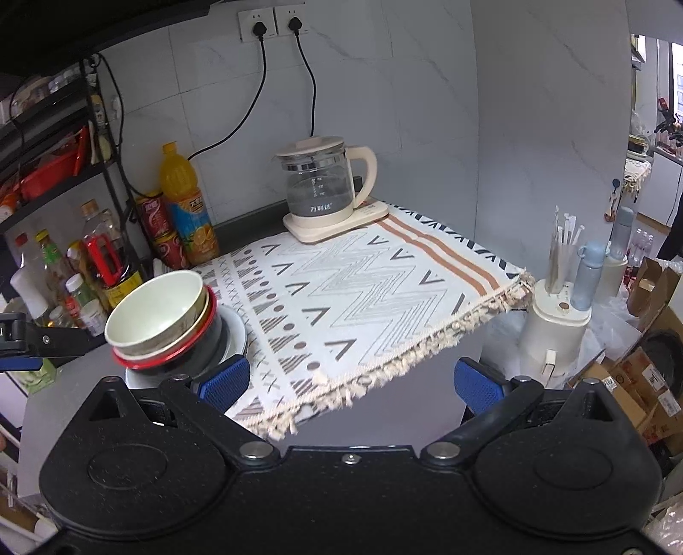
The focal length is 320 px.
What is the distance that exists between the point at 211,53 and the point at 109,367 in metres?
0.657

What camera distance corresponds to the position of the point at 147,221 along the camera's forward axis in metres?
0.558

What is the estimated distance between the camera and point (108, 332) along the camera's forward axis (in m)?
0.301

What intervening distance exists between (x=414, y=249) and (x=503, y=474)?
55.1 cm

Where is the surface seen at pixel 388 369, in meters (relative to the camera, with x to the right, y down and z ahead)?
(0.049, 0.114, 0.403)

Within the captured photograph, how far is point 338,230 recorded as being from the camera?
0.651 meters

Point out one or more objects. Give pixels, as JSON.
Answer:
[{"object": "glass kettle", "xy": [320, 188]}]

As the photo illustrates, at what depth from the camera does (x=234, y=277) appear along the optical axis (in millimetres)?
586

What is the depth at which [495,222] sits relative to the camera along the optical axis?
3.732ft

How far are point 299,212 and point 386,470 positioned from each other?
62.9 centimetres

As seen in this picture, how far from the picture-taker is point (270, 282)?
0.556 m

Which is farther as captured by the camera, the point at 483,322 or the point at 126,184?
the point at 126,184

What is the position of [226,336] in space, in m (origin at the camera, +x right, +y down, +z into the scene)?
(-0.160, 0.070, 0.386)

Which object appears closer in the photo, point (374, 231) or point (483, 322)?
point (483, 322)

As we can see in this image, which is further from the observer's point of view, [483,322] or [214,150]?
[214,150]

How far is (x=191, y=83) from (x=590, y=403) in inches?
29.92

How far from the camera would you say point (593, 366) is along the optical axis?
0.641m

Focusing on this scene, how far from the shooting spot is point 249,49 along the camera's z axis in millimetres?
538
